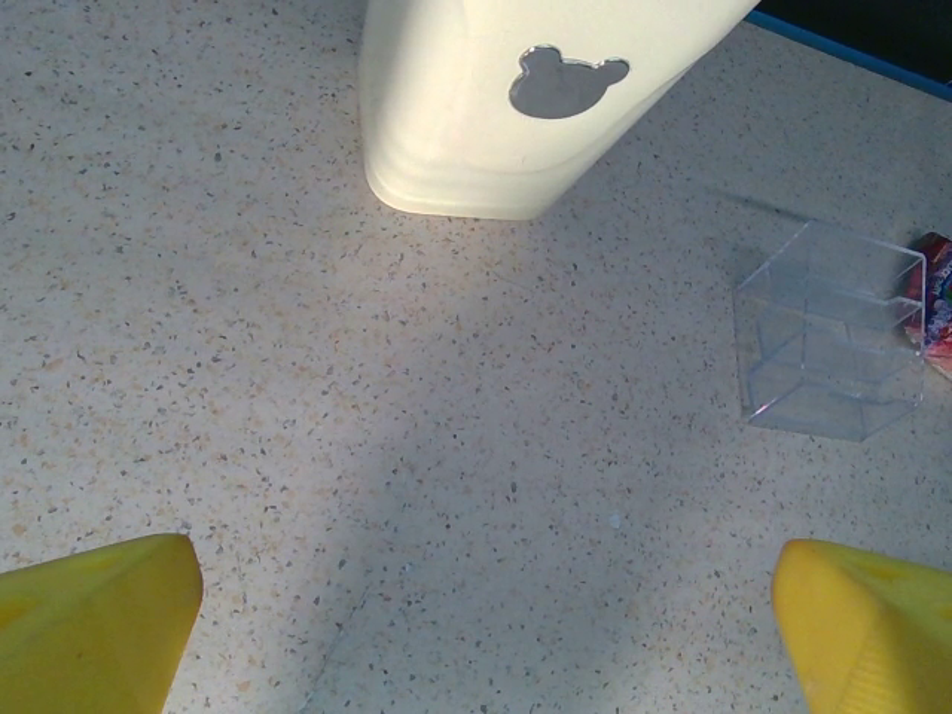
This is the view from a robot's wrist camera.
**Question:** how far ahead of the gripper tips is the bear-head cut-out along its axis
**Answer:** 0.191 metres.

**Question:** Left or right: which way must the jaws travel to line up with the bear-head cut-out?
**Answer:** Right.

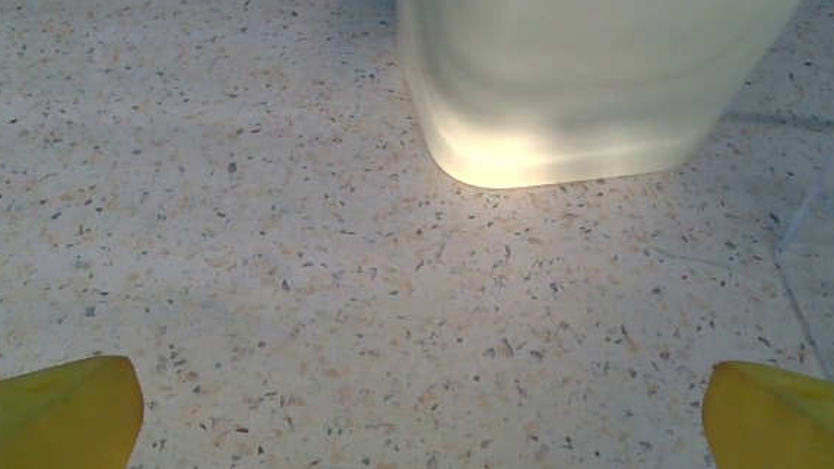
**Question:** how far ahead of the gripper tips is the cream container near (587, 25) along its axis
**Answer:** 0.101 metres.

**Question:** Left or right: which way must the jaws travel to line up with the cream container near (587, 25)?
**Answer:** Right.

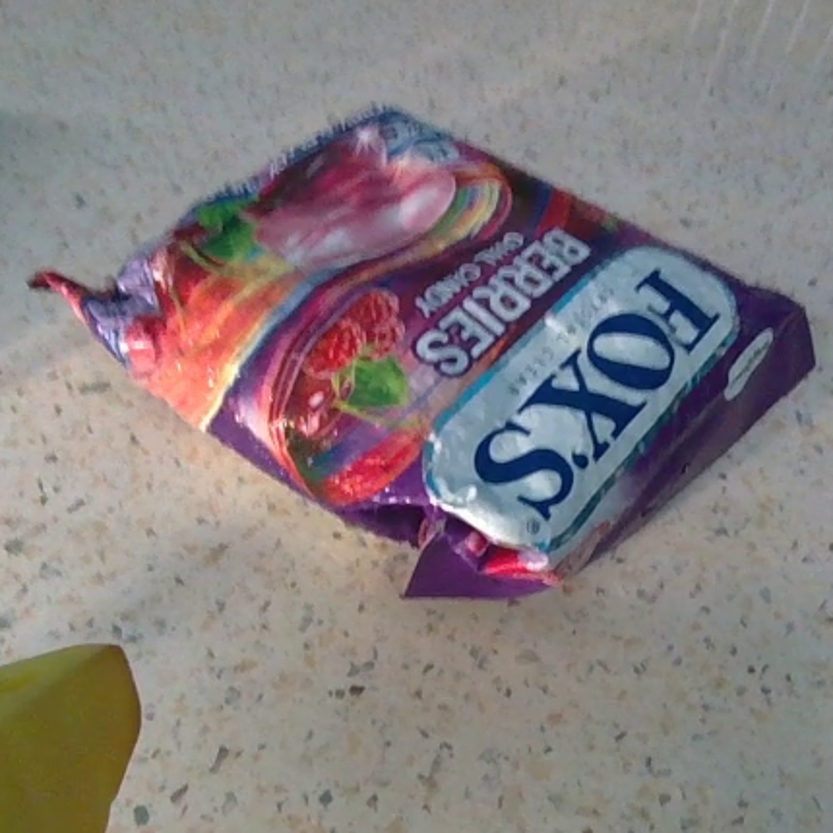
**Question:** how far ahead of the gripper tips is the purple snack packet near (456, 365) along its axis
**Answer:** 0.072 metres.

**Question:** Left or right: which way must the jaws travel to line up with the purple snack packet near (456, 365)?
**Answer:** Left.

